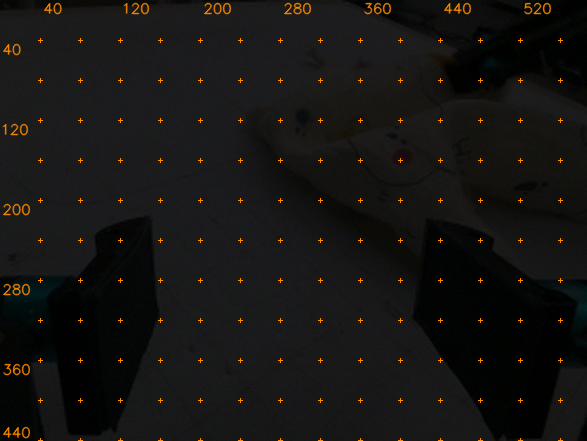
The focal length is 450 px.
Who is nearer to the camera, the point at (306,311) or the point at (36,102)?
The point at (306,311)
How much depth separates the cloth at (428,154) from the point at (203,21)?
Approximately 0.198 m
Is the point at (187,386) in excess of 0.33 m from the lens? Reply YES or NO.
NO
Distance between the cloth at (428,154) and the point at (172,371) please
Approximately 0.145 m
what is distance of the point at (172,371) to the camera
Approximately 0.140 m
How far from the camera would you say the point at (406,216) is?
Approximately 0.205 m
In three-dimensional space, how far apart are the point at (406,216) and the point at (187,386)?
Approximately 0.119 m
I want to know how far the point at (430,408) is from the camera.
Approximately 0.156 m
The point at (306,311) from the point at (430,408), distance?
Approximately 0.053 m
